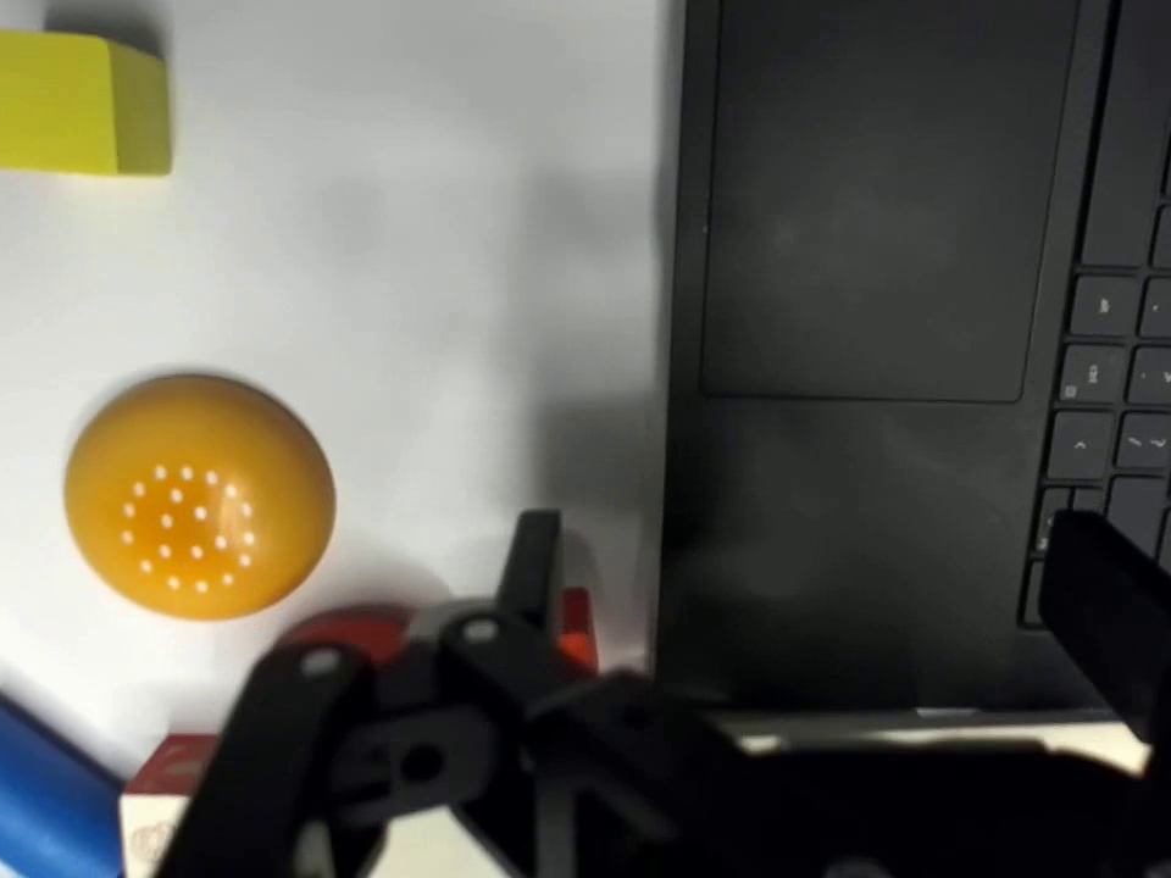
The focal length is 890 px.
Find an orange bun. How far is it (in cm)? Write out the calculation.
Position in the image: (200, 495)
Opposite edges: (105, 405), (292, 591)
Size in pixels = sqrt((292 - 105)^2 + (591 - 405)^2) = 264 px
Physical size ≈ 7.0 cm
Depth = focal length * physical size / size in pixels = 890 * 7.0 / 264 = 23.6 cm
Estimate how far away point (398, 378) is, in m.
0.25
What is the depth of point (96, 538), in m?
0.24
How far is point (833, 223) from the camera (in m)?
0.23
